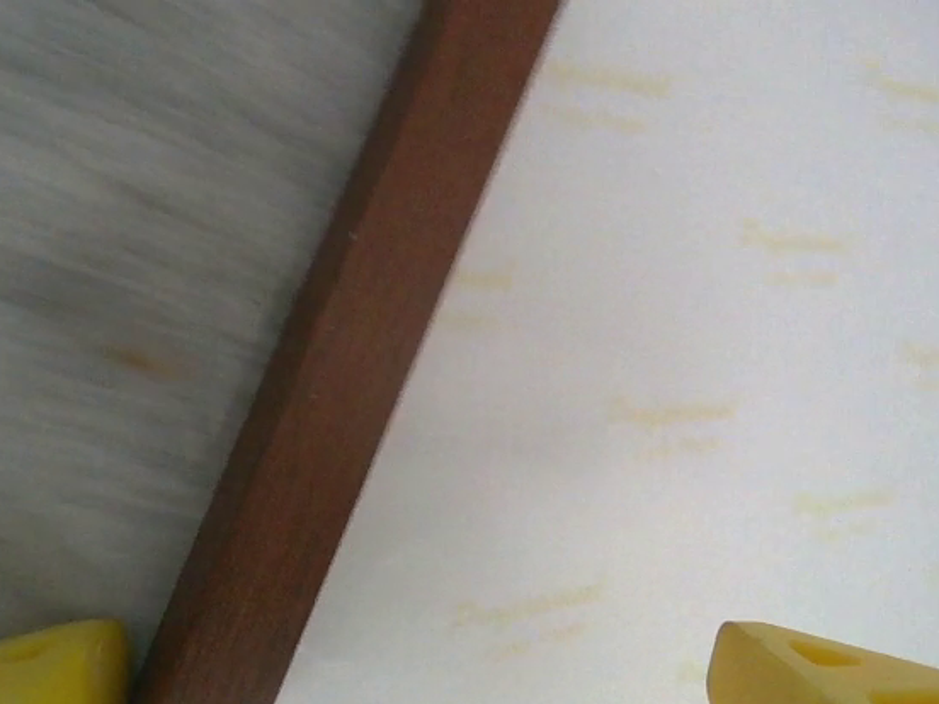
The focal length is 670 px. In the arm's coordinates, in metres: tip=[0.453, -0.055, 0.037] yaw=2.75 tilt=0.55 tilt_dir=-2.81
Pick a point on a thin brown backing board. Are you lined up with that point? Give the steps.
Thin brown backing board: pixel (273, 528)
Going straight down, the gripper lands at: (371, 610)
Error right in the picture: about -0.018 m
Error up in the picture: about 0.018 m
Picture right, in the arm's axes = (cos(yaw), sin(yaw)) = (cos(2.75), sin(2.75)) = (-0.924, 0.382)
Picture up, in the arm's axes = (-sin(yaw), cos(yaw)) = (-0.382, -0.924)
Move = error right * picture right + error up * picture up = -0.018 * (-0.924, 0.382) + 0.018 * (-0.382, -0.924) = (0.010, -0.024) m
Goal = tip + move = (0.453, -0.055) + (0.010, -0.024) = (0.463, -0.079) m
Distance to move = sqrt(0.010^2 + (-0.024)^2) = 0.026 m
Lined up (within 0.02 m)? 0.026 >= 0.02, so no
